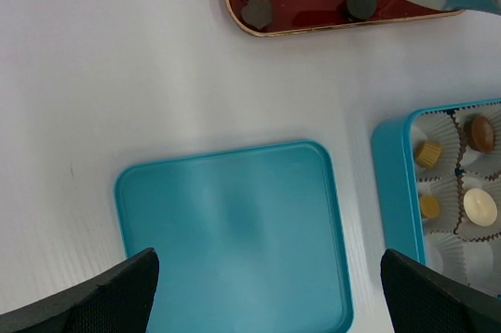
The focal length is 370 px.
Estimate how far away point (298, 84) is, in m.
0.325
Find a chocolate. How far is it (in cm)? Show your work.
Location: (478, 130)
Edges: (474, 117), (486, 152)
Span in the image = sqrt((486 - 474)^2 + (152 - 117)^2) = 37 px
Real span ≈ 3.6 cm
Depth = focal length * real span / span in the image = 370 * 3.6 / 37 = 36.0 cm
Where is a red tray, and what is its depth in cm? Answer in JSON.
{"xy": [300, 9], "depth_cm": 31.6}
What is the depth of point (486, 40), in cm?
36.7
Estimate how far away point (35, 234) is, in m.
0.282
